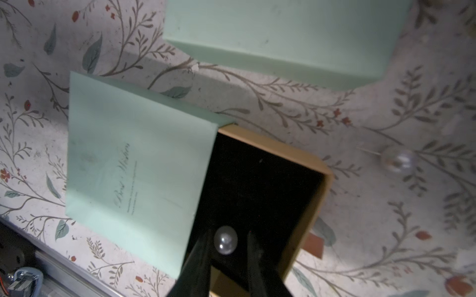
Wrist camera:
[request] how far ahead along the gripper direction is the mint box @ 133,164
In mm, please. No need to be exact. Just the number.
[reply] 17
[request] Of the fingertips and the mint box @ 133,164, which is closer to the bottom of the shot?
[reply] the fingertips
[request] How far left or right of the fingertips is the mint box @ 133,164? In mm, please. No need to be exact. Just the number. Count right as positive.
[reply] -56
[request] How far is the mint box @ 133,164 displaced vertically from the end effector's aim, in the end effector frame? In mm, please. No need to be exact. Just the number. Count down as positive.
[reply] -36
